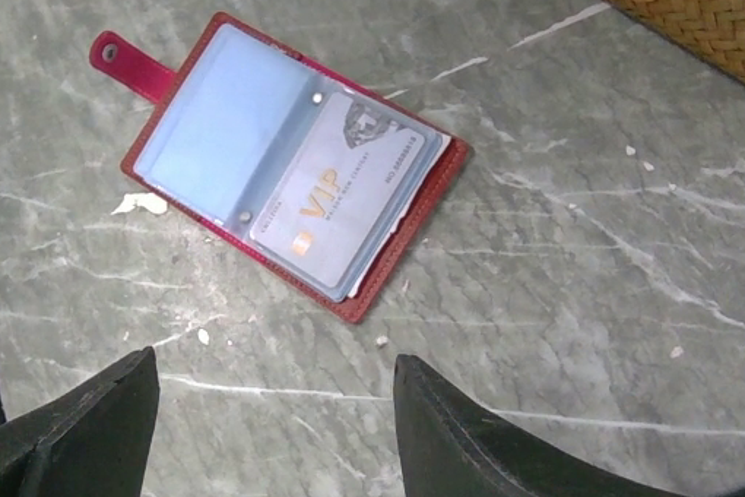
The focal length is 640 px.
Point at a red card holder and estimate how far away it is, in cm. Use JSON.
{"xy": [119, 57], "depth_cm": 34.5}
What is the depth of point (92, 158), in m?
0.367
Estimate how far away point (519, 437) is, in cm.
9.3
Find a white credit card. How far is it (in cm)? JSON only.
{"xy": [322, 214], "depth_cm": 31.5}
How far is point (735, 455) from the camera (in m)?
0.270
